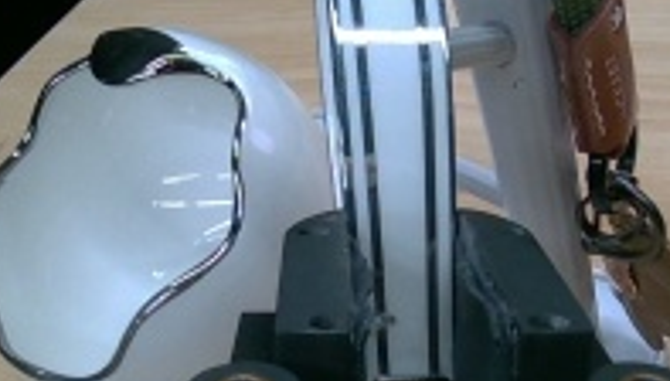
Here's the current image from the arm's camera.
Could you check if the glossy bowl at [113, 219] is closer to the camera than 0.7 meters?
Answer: yes
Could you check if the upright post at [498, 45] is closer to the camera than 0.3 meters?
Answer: yes
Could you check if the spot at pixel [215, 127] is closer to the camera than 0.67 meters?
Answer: yes
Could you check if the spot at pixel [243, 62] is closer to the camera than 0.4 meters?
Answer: yes
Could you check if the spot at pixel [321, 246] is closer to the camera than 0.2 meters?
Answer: yes
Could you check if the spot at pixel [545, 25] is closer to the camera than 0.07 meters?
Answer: no
